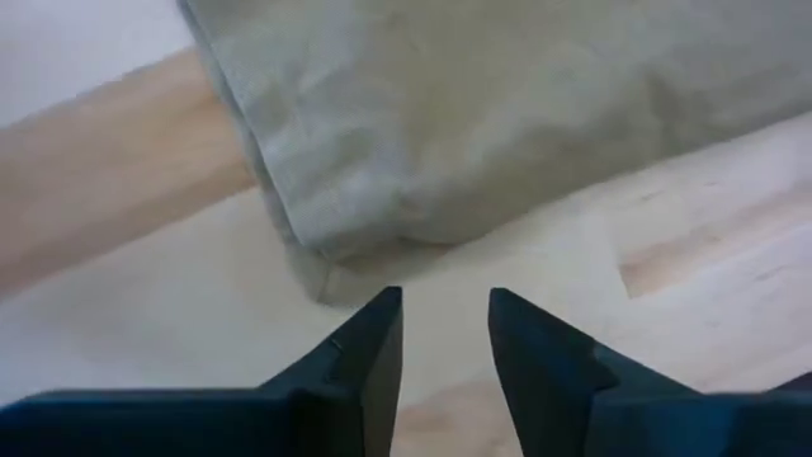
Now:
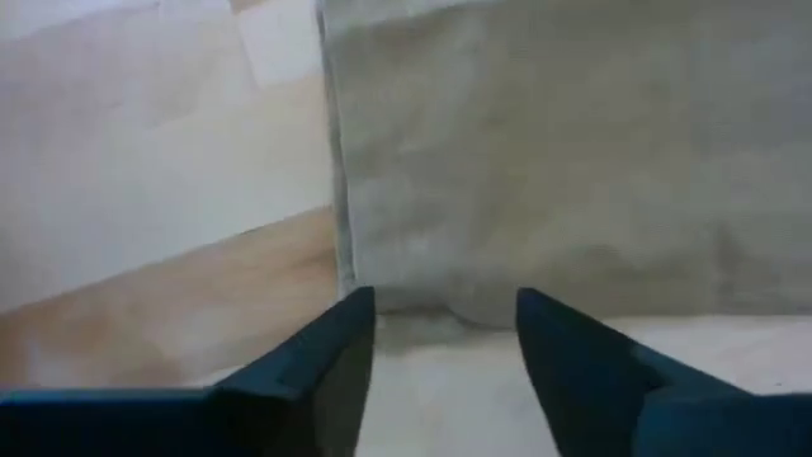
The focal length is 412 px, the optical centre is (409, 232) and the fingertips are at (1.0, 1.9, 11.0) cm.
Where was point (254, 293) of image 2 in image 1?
[157, 147]
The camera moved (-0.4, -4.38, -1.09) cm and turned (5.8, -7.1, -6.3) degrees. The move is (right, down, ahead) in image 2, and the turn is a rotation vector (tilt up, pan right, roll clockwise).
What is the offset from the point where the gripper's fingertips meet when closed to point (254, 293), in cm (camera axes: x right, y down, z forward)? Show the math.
In image 1: (157, 147)
Lens distortion: small
Corrected for the turn = (157, 147) rotated by (-5.8, 7.1, 6.3) degrees = (234, 171)
Parallax in y = 171 − 293 = -122 px
Pixels from centre = 171 − 232 = -61 px
Depth = (focal length × move down − pixels from centre × move ahead) ÷ parallax = (412 × (-4.38) − (-61) × (-1.09)) ÷ (-122) = (-1804.56 − 66.49) ÷ (-122) = -1871.05 ÷ (-122) = 15.3 cm
Right of the camera = (x − centre x) × depth ÷ focal length = (254 − 409) × 15.3 ÷ 412 = -5.8 cm
Down from the camera = (y − centre y) × depth ÷ focal length = (293 − 232) × 15.3 ÷ 412 = 2.3 cm
Offset = (right, down, depth) − fingertips = (-5.8, 2.3, 15.3) − (1.0, 1.9, 11.0) = (-6.8, 0.4, 4.3) cm
Is that point where the fingertips would close? no
